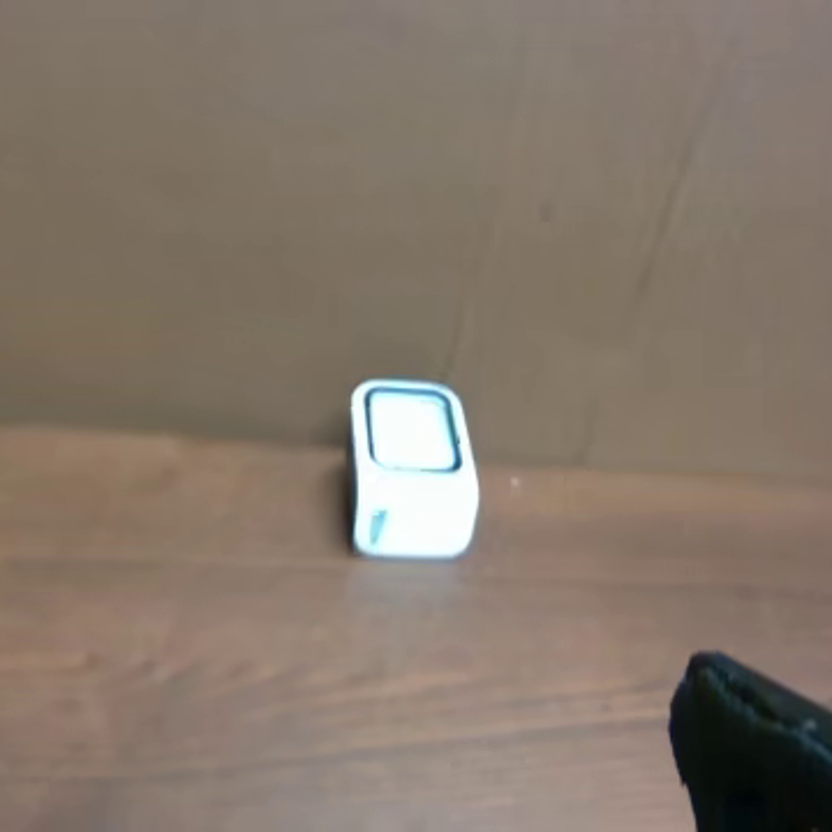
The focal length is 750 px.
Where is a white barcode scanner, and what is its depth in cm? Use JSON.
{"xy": [414, 498], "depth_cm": 53.9}
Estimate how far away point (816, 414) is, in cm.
69.0
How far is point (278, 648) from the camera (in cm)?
47.5
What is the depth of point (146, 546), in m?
0.542
